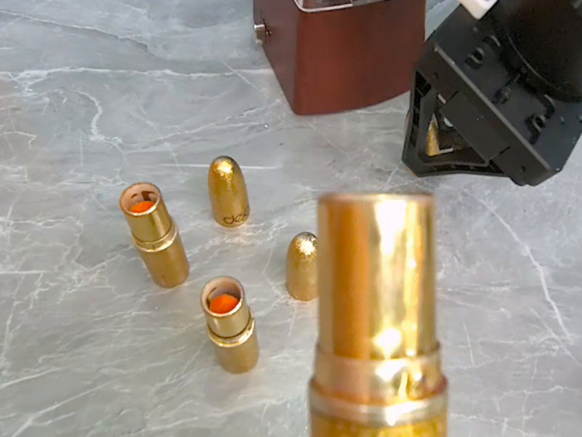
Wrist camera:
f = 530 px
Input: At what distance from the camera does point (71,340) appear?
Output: 0.265 metres
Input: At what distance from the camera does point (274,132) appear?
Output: 0.329 metres
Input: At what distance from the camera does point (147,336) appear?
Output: 0.264 metres
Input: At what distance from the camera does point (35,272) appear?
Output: 0.285 metres
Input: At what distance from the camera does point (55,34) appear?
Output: 0.378 metres
